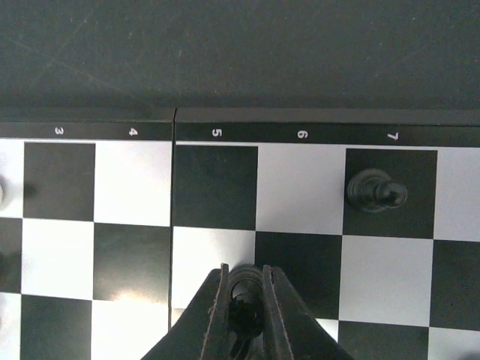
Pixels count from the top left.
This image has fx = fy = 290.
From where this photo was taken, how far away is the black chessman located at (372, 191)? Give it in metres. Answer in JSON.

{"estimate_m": 0.093}

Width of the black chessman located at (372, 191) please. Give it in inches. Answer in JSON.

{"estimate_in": 0.6}

